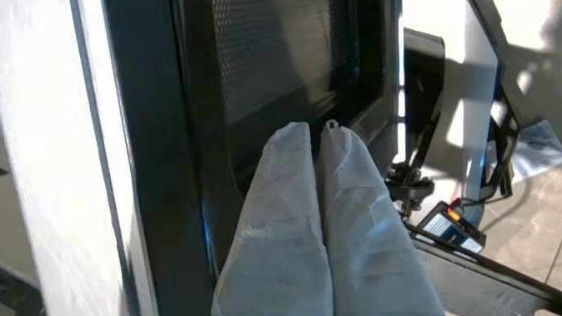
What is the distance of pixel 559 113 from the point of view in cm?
105.4

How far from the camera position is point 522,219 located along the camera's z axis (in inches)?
44.95

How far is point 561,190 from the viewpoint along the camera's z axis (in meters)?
1.10

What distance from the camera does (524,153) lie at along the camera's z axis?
108.8cm

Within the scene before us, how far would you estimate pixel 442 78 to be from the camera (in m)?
0.91

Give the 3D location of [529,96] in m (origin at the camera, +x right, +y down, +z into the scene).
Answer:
(0.481, -0.120, 1.062)

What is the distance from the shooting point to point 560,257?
3.736ft

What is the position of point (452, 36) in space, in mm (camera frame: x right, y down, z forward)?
(274, -196, 881)

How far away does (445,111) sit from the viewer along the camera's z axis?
0.92 m

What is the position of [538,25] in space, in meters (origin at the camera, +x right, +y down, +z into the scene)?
(0.475, -0.246, 1.017)

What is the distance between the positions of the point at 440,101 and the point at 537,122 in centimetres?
26.4

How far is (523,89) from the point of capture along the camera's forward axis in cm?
106.3

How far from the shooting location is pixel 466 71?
0.89 meters
